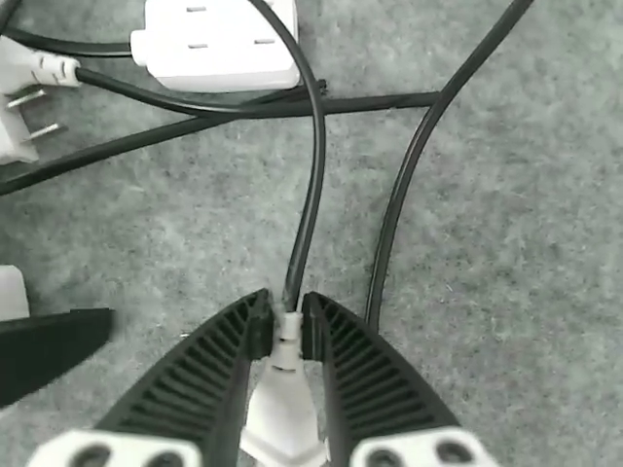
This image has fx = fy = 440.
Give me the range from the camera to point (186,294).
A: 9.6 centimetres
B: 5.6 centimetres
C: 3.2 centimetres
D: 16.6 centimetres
D: 16.6 centimetres
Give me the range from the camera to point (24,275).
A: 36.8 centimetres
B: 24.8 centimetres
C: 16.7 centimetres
C: 16.7 centimetres
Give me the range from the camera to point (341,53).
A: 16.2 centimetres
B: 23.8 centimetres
A: 16.2 centimetres
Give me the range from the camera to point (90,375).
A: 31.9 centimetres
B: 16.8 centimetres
B: 16.8 centimetres
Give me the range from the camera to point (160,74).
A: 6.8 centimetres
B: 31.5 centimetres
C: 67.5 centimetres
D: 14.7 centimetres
D: 14.7 centimetres
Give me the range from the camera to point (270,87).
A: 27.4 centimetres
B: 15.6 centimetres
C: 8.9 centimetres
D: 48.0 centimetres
B: 15.6 centimetres
